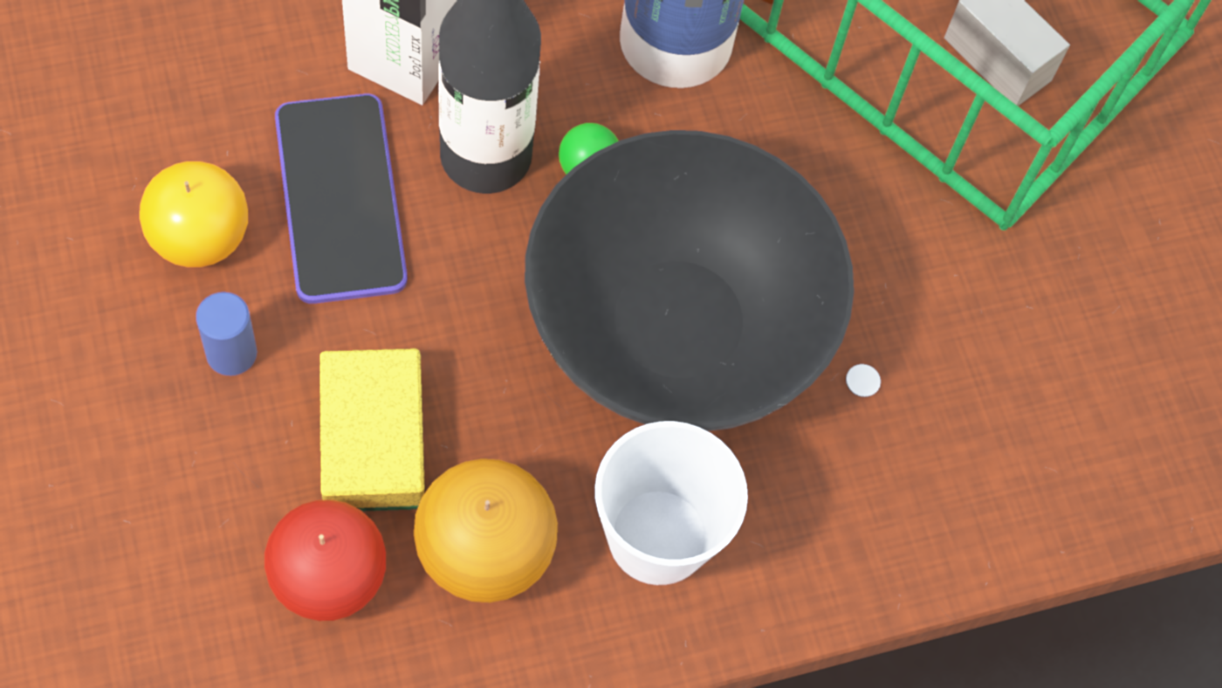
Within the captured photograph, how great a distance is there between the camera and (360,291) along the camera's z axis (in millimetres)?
1260

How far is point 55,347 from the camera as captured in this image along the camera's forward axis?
1238 mm

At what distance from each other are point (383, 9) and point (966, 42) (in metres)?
0.394

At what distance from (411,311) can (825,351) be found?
0.259 m

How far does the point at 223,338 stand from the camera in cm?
118.8

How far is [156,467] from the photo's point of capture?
1212 millimetres

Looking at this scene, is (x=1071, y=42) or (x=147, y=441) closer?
(x=147, y=441)

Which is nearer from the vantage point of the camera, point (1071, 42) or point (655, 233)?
point (655, 233)

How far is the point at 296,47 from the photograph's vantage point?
1.337 meters

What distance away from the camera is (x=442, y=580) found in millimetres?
1149

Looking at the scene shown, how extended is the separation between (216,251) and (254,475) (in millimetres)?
139

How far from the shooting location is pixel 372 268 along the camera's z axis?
126.6cm

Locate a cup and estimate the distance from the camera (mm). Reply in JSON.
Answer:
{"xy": [669, 500], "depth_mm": 1223}

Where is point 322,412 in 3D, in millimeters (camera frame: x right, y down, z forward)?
(-170, 40, 1199)

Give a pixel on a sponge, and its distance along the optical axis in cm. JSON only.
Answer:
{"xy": [372, 429], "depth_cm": 119.6}

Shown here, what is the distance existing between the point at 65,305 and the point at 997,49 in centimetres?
61.9

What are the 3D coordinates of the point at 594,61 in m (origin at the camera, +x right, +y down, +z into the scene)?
(-0.011, -0.188, 1.349)

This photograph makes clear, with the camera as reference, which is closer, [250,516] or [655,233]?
[250,516]

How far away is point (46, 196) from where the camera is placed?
4.197ft
